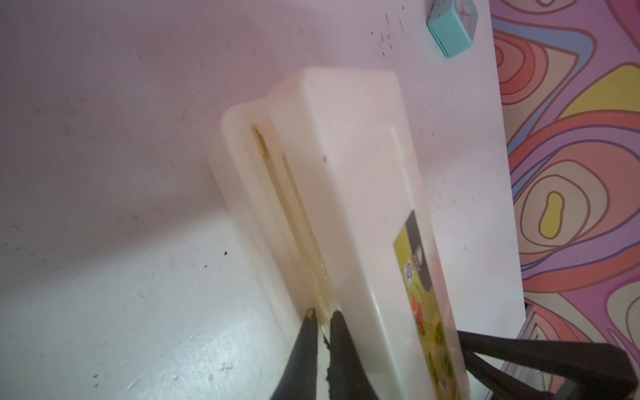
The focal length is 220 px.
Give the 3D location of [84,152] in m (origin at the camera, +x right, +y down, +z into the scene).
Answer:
(-0.120, -0.021, 0.113)

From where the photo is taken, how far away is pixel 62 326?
0.11 metres

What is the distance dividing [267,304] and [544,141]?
0.56 m

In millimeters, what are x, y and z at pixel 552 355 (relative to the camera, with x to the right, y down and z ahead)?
(138, 88, 132)

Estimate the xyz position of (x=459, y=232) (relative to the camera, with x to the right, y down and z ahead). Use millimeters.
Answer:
(201, 48, 323)

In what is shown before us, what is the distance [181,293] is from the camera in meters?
0.14

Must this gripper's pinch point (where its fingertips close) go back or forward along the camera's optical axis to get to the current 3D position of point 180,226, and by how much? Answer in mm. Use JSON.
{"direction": "forward", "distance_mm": 40}

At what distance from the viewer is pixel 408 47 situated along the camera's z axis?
26.2 cm

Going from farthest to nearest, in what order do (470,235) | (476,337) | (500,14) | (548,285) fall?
(548,285) > (500,14) > (470,235) > (476,337)

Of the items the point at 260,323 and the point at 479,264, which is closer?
the point at 260,323

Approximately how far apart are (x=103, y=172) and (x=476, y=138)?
44.0cm

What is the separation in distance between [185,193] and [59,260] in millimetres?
61

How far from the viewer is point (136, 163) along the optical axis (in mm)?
124

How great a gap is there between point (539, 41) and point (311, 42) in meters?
0.47

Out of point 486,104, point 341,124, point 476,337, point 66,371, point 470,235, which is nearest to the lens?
point 341,124

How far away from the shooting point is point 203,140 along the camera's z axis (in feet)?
0.47

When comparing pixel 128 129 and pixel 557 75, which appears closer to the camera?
pixel 128 129

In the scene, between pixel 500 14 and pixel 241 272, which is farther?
pixel 500 14

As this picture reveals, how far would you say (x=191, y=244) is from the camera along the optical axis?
13.8 centimetres

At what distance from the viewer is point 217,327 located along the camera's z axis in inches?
5.74

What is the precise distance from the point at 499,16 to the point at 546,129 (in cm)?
22.1

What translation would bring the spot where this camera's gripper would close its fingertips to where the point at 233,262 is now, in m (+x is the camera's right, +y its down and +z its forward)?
(-0.060, -0.009, 0.056)

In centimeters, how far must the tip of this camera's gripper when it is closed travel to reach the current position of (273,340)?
9.4

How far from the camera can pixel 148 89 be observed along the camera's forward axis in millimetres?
127

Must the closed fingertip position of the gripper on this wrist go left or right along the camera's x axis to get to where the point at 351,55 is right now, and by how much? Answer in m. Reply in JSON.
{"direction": "right", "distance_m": 0.029}

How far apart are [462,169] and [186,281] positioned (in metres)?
0.36

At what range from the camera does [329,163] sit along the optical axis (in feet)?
0.24
